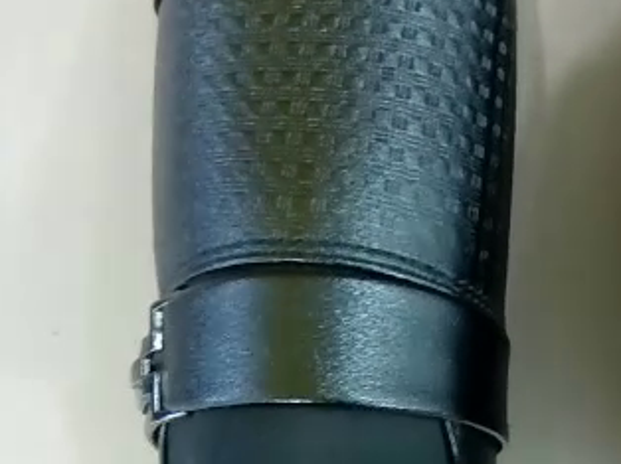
Prompt: Distance of the point at 372,204 from the lens?
Response: 12.6 cm

Prompt: Which of the point at 133,431 and the point at 236,176 is the camera farther from?
Response: the point at 133,431

Prompt: Depth reading at the point at 157,326?
Response: 13.4 cm

Prompt: Work out whether the point at 307,368 or the point at 159,66 is the more distant one.
Response: the point at 159,66

Prompt: Looking at this photo, what's the depth of the point at 388,135?
Response: 12.9 cm

Prompt: Quick check: how far is the point at 372,204 from the point at 307,368?
Response: 3.1 cm

